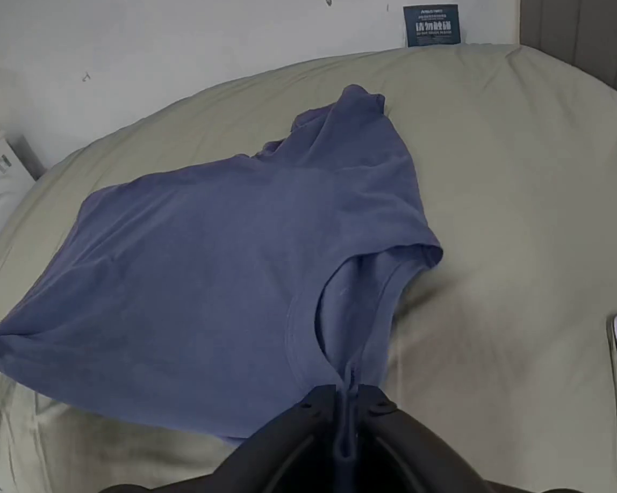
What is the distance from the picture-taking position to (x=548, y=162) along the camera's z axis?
11.21 inches

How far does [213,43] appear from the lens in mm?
860

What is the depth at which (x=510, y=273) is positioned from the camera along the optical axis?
0.738 ft

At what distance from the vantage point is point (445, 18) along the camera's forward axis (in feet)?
2.372

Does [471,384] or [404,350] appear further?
[404,350]

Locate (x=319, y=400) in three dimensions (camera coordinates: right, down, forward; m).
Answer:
(0.003, 0.053, 0.096)

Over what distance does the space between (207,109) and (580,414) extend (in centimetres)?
89.3

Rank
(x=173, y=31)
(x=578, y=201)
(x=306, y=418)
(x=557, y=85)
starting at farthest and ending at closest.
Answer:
(x=173, y=31) > (x=557, y=85) > (x=578, y=201) > (x=306, y=418)

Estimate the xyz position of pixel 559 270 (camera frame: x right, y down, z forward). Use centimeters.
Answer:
(22.1, 2.0, 20.8)

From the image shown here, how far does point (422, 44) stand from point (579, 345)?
986mm

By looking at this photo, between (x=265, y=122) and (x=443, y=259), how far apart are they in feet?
1.416

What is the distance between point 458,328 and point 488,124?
31.5 cm

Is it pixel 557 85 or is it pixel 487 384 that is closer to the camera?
pixel 487 384

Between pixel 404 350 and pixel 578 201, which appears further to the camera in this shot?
pixel 578 201

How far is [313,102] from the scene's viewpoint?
1.809ft

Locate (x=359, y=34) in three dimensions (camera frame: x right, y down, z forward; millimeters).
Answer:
(139, -679, 815)

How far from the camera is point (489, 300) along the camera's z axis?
0.218 metres

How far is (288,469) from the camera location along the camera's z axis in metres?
0.063

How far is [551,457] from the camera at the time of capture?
128 mm

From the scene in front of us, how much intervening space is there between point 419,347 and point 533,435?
0.112 meters

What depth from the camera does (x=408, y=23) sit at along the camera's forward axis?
2.507 ft

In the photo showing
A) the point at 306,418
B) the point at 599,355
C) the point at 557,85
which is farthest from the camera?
the point at 557,85

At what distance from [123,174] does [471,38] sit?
3.538ft
